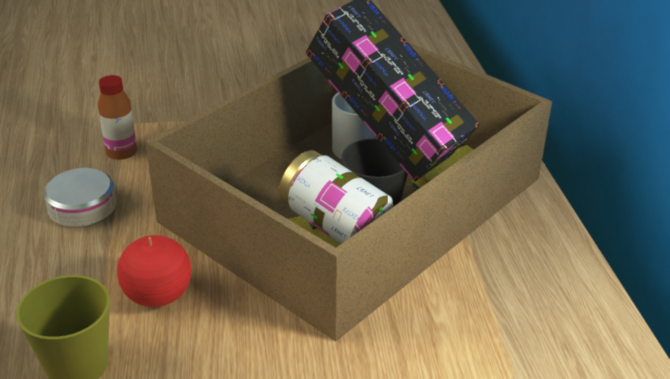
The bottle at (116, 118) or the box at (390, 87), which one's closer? The box.
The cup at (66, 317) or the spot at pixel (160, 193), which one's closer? The cup at (66, 317).
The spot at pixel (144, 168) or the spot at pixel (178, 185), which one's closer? The spot at pixel (178, 185).
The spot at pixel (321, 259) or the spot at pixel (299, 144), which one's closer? The spot at pixel (321, 259).
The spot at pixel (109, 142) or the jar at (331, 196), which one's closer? The jar at (331, 196).
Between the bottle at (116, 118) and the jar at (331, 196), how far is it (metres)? Approximately 0.367 m.
